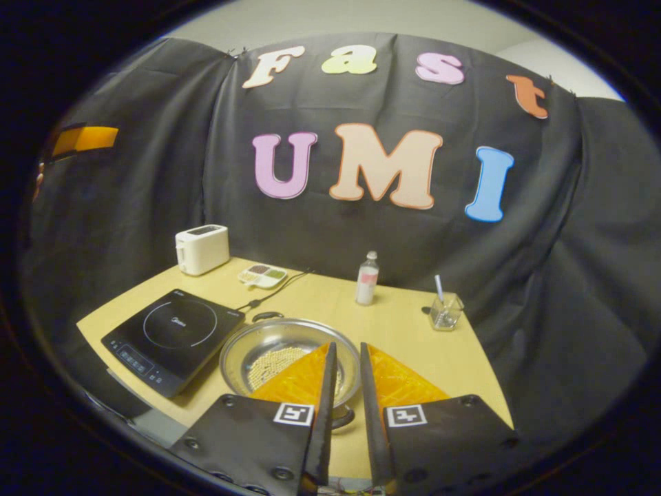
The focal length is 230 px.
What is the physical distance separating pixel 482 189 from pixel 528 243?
31.0cm

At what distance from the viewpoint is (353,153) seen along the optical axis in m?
0.693

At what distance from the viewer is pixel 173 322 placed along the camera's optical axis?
391 millimetres

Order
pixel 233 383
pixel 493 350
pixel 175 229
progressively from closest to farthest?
pixel 233 383
pixel 493 350
pixel 175 229

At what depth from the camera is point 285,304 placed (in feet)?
2.156

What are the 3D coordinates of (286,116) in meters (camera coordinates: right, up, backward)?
(-0.180, 0.566, -0.693)

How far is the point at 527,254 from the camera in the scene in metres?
0.605

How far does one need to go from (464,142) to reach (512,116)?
285mm

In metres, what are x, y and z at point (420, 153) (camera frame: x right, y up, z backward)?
(0.293, 0.363, -0.640)

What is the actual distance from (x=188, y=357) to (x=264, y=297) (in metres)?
0.364

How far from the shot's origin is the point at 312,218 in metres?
0.825

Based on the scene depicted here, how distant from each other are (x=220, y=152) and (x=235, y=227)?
397 mm

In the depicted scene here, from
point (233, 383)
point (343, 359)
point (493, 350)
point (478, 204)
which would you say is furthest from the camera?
point (493, 350)

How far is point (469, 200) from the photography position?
648 millimetres

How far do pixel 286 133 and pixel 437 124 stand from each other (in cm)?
54.6

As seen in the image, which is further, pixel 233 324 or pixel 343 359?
pixel 233 324

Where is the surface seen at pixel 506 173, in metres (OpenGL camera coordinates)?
(0.614, 0.311, -0.562)

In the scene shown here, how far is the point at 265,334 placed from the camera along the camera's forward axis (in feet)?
1.416

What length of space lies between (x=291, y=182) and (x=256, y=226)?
10.65 inches

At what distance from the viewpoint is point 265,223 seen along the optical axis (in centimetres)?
89.2

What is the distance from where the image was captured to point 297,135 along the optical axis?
0.715 metres

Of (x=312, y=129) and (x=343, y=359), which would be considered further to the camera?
(x=312, y=129)

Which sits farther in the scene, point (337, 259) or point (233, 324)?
point (337, 259)
